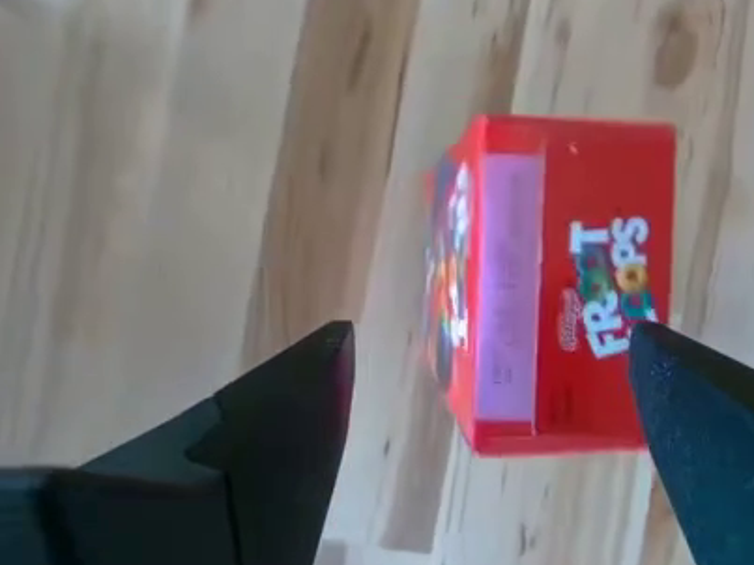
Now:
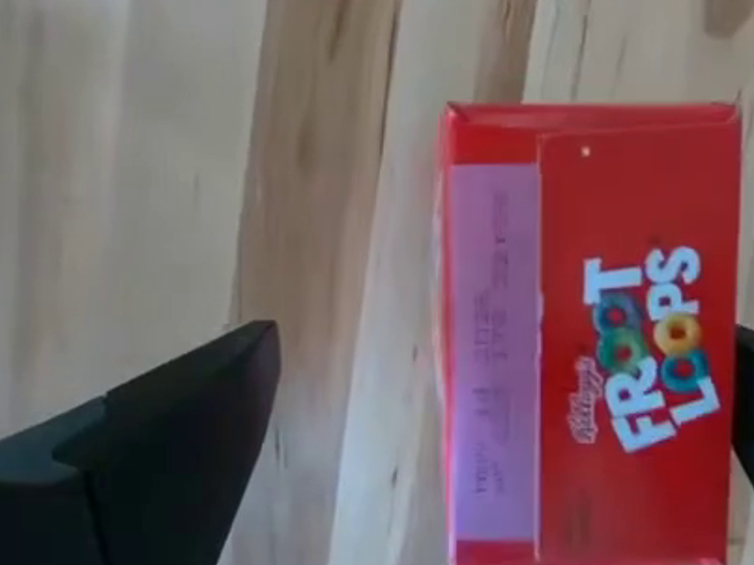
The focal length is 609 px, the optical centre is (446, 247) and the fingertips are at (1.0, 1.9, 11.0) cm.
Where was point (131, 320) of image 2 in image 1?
[161, 307]
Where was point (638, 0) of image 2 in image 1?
[602, 58]
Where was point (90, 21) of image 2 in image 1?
[146, 48]
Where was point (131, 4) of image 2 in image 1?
[183, 36]
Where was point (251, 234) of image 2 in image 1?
[274, 231]
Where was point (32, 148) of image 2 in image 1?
[86, 154]
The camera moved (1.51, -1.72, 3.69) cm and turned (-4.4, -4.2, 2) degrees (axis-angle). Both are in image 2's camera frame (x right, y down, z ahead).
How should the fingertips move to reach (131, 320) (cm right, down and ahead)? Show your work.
Same point in image 1: (161, 307)
Lens distortion: small
With the camera's turn undone = (161, 307) rotated by (4.4, 4.2, -2) degrees = (216, 268)
Shift in x = 216 - 131 = 85 px
Pixels from centre = 216 - 446 = -230 px
Depth = (focal length * move right - pixels from centre * move ahead) / shift = (609 * 1.51 - (-230) * 3.69) / 85 = (919.59 - (-848.7)) / 85 = 1768.29 / 85 = 20.8 cm
Right of the camera = (x - centre x) * depth / focal length = (131 - 446) * 20.8 / 609 = -10.8 cm
Down from the camera = (y - centre y) * depth / focal length = (320 - 247) * 20.8 / 609 = 2.5 cm
Offset = (right, down, depth) - fingertips = (-10.8, 2.5, 20.8) - (1.0, 1.9, 11.0) = (-11.8, 0.6, 9.8) cm
Is that point where the fingertips would close? no
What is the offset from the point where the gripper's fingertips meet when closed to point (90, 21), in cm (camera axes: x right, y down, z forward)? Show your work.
Same point in image 1: (146, 48)
Lens distortion: small
With the camera's turn undone = (146, 48) rotated by (4.4, 4.2, -2) degrees = (185, 12)
Shift in x = 185 - 90 = 95 px
Pixels from centre = 185 - 446 = -261 px
Depth = (focal length * move right - pixels from centre * move ahead) / shift = (609 * 1.51 - (-261) * 3.69) / 95 = (919.59 - (-963.09)) / 95 = 1882.68 / 95 = 19.8 cm
Right of the camera ~ -11.7 cm
Down from the camera ~ -7.5 cm
Offset = (right, down, depth) - fingertips = (-11.7, -7.5, 19.8) - (1.0, 1.9, 11.0) = (-12.7, -9.4, 8.8) cm
Is that point where the fingertips would close? no
